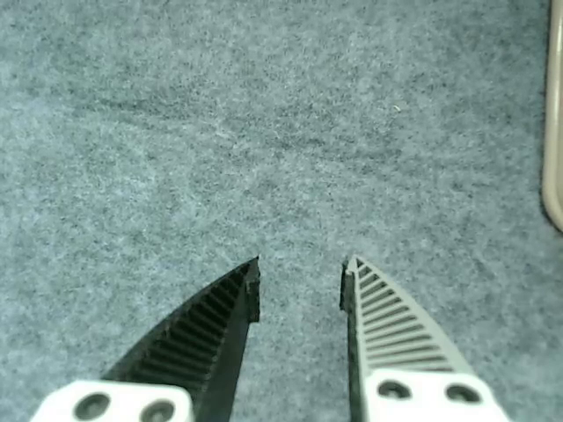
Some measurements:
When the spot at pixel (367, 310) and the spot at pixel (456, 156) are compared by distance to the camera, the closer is the spot at pixel (367, 310).
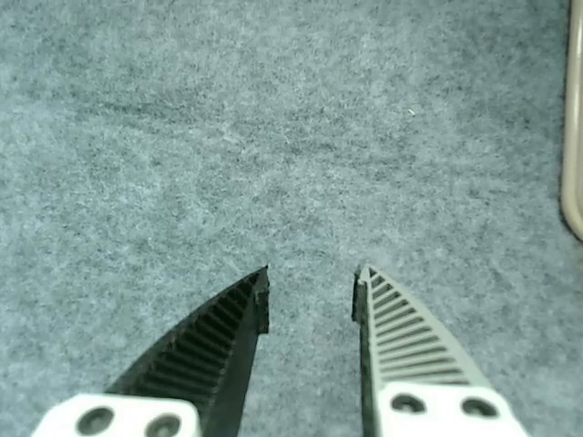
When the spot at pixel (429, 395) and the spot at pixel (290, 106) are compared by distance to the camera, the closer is the spot at pixel (429, 395).
